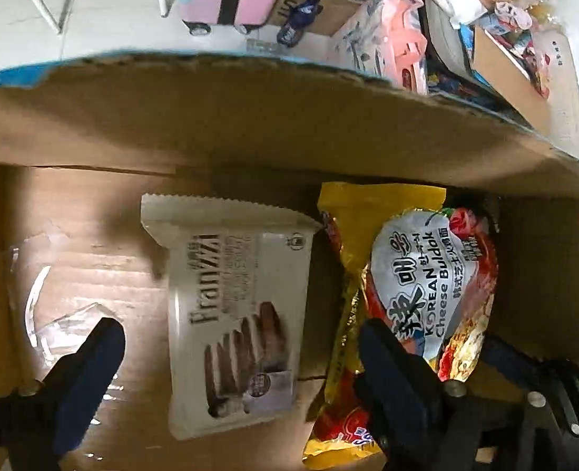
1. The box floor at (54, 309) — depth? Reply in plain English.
Estimated at 0.128 m.
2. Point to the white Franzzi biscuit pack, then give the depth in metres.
(238, 320), 0.127 m
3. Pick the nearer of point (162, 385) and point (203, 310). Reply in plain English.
Point (203, 310) is nearer.
